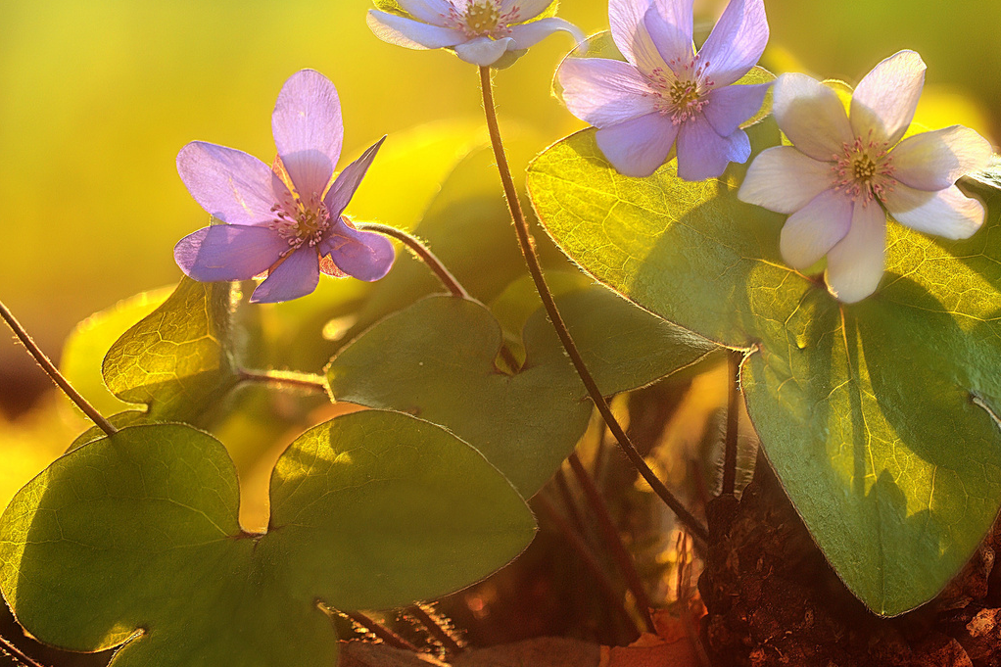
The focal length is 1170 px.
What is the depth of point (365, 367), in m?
0.143
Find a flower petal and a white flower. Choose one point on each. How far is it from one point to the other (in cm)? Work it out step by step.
Flower petal: pixel (308, 132), depth ≈ 13.3 cm
White flower: pixel (864, 171), depth ≈ 12.6 cm
Offset in the image plane ≈ 6.1 cm
Depth offset = 13.3 - 12.6 = 0.7 cm
Total distance = sqrt(offset in the image plane^2 + depth offset^2) = sqrt(6.1^2 + 0.7^2) = 6.1 cm
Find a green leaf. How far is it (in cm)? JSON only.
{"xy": [870, 359], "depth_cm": 13.4}
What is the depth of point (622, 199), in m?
0.134
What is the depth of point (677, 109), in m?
0.128
